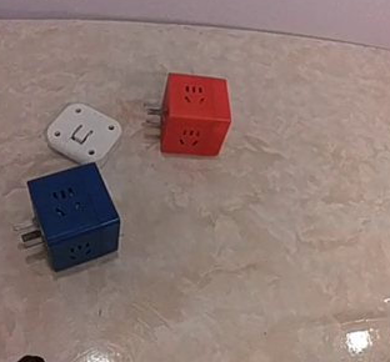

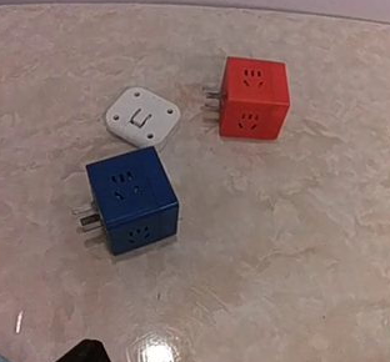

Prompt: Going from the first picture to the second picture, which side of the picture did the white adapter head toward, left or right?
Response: right

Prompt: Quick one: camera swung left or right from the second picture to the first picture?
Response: right

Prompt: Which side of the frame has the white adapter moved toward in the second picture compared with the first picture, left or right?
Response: right

